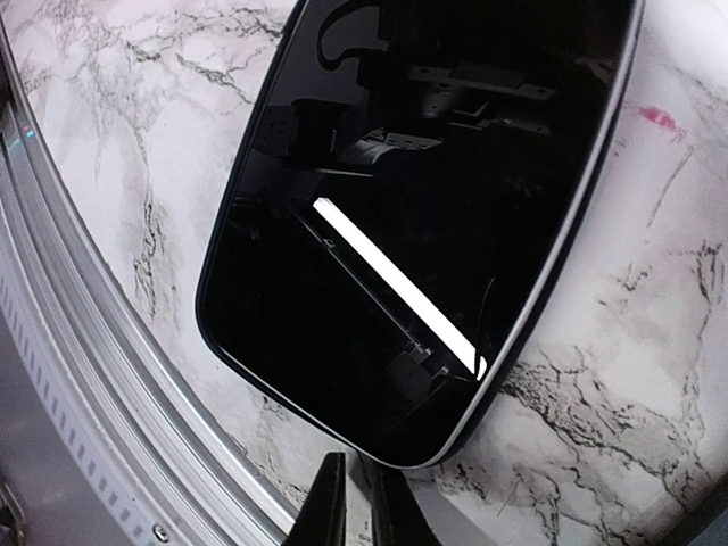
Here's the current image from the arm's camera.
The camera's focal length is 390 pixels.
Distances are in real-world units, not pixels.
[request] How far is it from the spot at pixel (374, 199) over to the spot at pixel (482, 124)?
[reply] 0.03 m
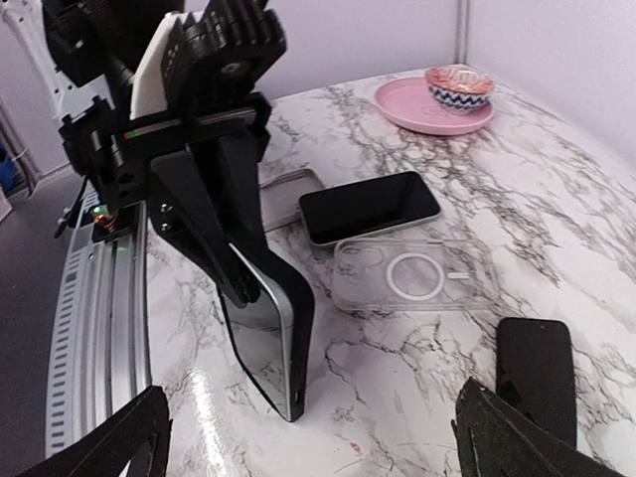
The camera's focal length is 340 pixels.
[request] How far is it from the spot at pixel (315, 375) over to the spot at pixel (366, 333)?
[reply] 0.05 m
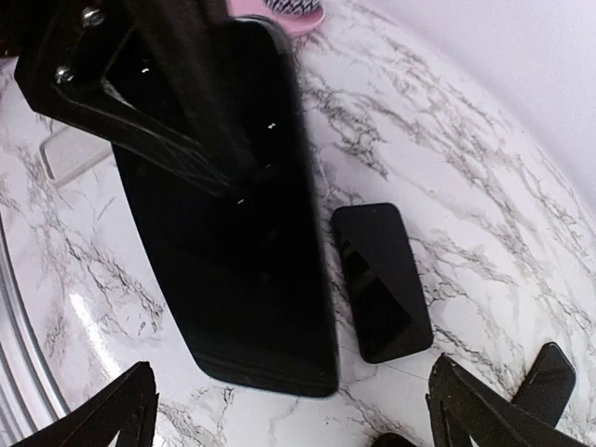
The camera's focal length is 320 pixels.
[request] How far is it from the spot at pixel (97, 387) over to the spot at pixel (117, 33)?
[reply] 0.26 m
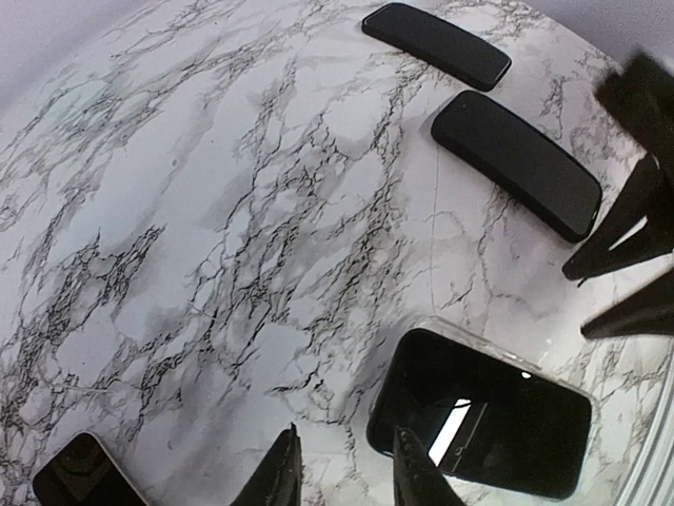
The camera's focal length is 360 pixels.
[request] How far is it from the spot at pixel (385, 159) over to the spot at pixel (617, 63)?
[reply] 0.43 m
